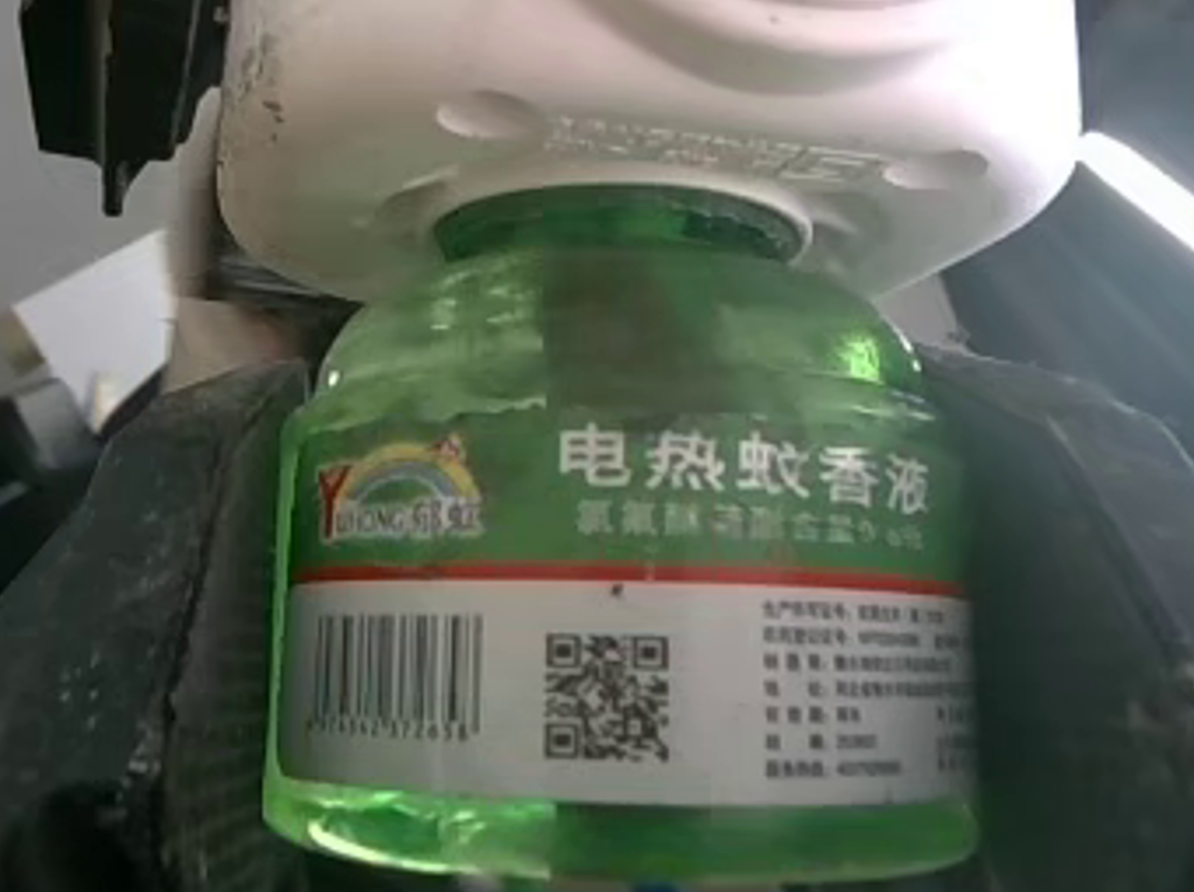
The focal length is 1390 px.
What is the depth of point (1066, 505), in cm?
7.4
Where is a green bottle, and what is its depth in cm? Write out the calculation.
Pixel: (621, 617)
Edge pixels: (621, 187), (621, 879)
Size in the image = 879 - 187 = 692 px
Real size: about 3.9 cm
Distance = focal length * real size / size in the image = 1390 * 3.9 / 692 = 7.8 cm
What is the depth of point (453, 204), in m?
0.092
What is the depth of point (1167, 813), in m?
0.063
